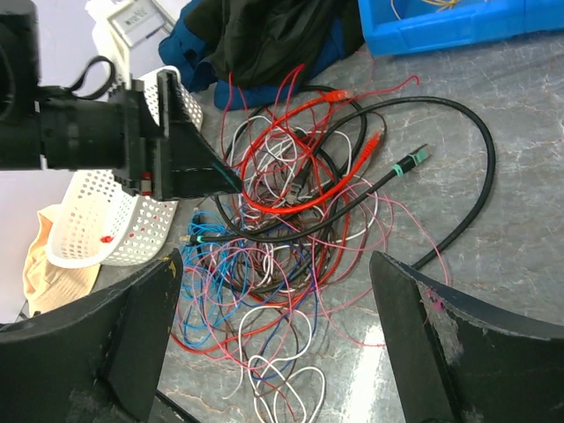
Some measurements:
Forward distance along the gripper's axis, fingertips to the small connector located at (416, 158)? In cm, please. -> About 17.9 cm, forward only.
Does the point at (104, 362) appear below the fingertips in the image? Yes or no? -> Yes.
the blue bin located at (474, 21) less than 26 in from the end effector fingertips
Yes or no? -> Yes
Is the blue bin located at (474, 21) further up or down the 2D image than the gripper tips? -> In the 2D image, the blue bin located at (474, 21) appears further up.
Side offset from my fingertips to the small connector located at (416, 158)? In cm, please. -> From here, 13.8 cm to the right.
